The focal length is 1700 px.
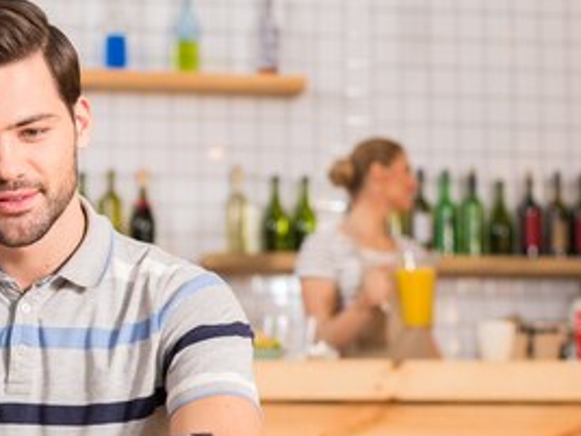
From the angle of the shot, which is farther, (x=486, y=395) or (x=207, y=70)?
(x=207, y=70)

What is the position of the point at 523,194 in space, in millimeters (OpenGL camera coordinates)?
(753, 77, -5492)

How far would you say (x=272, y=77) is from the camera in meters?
5.23

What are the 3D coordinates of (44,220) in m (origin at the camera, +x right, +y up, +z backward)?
(-0.25, 0.00, -1.75)

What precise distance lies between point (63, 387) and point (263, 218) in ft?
11.9

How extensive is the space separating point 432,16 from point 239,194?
2.89 ft

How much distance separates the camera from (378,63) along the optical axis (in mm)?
5463

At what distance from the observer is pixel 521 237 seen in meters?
5.43

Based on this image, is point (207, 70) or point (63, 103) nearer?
point (63, 103)

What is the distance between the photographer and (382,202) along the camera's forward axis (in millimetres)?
4820

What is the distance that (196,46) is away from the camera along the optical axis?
5.26 metres

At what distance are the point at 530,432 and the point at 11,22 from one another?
173cm

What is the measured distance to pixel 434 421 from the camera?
10.3 ft

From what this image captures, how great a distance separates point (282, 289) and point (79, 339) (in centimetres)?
359

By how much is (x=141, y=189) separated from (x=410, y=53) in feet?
3.25

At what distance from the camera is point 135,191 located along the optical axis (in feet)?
17.3

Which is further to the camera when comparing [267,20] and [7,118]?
[267,20]

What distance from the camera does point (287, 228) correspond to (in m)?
5.34

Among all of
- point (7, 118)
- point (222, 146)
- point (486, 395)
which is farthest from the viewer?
point (222, 146)

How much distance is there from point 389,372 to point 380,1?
258 cm

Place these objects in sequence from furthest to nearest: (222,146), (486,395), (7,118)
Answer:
(222,146) > (486,395) > (7,118)

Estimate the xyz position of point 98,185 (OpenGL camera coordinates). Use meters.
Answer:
(-0.59, 0.10, -5.24)

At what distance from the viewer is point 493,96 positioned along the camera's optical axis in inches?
217
